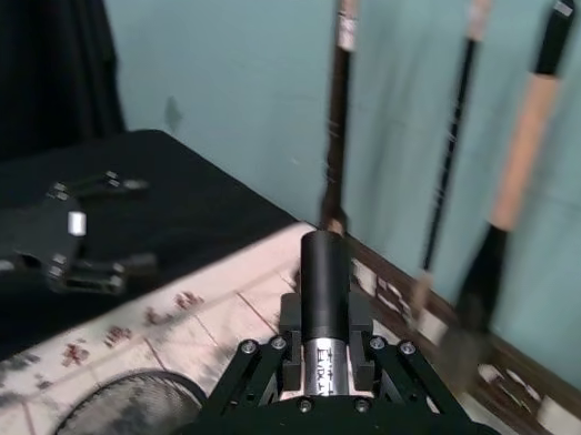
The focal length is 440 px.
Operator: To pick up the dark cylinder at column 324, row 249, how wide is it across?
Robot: around 1.8 cm
